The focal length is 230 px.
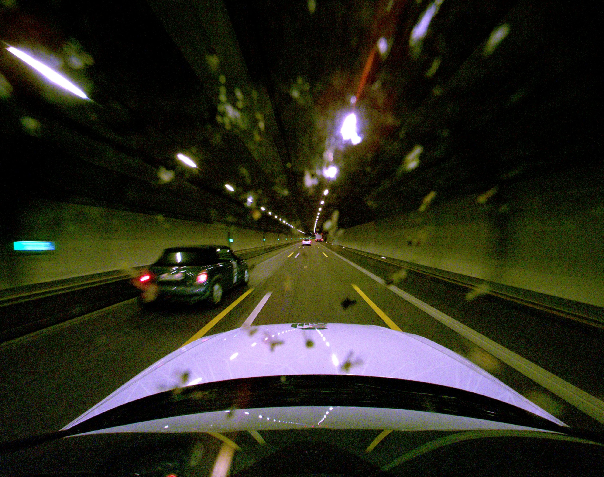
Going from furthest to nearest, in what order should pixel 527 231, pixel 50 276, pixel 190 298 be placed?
pixel 50 276 → pixel 527 231 → pixel 190 298

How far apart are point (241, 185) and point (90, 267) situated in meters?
8.76

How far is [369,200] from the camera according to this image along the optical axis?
18.9 m

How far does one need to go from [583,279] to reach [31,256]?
15.9m

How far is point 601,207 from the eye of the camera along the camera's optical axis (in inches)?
185

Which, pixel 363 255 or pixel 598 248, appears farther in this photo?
pixel 363 255

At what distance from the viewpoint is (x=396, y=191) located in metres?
13.7

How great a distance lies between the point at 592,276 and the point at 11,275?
51.3 ft

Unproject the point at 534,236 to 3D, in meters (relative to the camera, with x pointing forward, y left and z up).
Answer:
(6.09, -6.16, 0.01)

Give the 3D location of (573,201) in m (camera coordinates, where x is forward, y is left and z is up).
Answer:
(5.19, -6.13, 0.82)

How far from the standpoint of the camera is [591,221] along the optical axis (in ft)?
15.9

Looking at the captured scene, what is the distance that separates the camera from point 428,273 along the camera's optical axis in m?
9.16

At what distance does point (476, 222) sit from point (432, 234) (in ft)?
9.73

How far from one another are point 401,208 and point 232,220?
19468 millimetres

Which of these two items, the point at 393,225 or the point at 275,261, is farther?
the point at 393,225

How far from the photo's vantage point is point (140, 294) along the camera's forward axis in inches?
144

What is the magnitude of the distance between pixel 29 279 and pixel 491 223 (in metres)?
15.7

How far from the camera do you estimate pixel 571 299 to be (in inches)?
194

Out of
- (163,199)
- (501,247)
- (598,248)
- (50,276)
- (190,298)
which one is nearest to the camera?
(190,298)

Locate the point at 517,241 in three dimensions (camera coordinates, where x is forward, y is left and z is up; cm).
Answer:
(659, -616, -14)

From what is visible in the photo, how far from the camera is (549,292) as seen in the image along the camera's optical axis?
213 inches

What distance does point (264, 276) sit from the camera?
9315mm
